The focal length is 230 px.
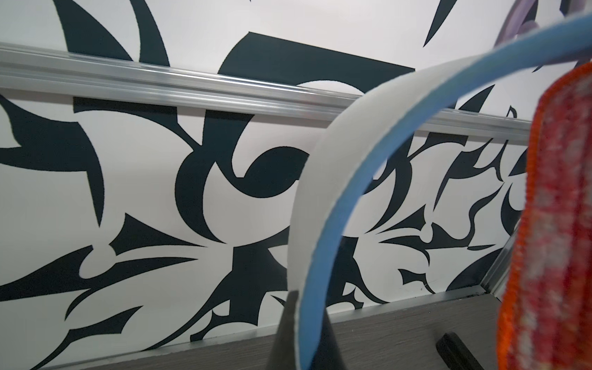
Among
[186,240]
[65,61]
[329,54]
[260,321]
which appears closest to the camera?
[65,61]

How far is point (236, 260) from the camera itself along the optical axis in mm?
391

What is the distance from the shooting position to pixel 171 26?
0.745 ft

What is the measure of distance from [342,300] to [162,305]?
34.5cm

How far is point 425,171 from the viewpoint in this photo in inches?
16.59

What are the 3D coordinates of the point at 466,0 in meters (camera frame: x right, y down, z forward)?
(0.222, -0.225, 0.290)

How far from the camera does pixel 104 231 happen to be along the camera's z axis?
1.007ft

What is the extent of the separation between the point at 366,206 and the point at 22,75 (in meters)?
0.44

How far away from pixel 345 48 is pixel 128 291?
43.8 cm

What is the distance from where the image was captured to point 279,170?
34.0 centimetres

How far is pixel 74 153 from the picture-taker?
25.8cm

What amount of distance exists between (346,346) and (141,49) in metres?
0.53

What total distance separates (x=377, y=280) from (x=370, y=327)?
8.8 cm

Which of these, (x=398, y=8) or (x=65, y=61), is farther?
(x=398, y=8)

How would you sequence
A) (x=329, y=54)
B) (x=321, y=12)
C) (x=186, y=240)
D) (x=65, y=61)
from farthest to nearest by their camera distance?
1. (x=186, y=240)
2. (x=329, y=54)
3. (x=321, y=12)
4. (x=65, y=61)

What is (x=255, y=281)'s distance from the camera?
0.42 m

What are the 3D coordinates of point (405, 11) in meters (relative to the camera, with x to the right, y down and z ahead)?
(0.136, -0.201, 0.277)

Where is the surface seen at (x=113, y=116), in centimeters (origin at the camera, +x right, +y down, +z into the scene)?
(-19.5, -6.9, 25.2)

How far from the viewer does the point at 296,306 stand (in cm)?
7.0

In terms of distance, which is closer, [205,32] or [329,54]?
[205,32]

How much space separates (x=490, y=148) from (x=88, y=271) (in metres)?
0.68

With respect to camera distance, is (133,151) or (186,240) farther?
(186,240)

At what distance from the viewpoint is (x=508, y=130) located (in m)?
0.38
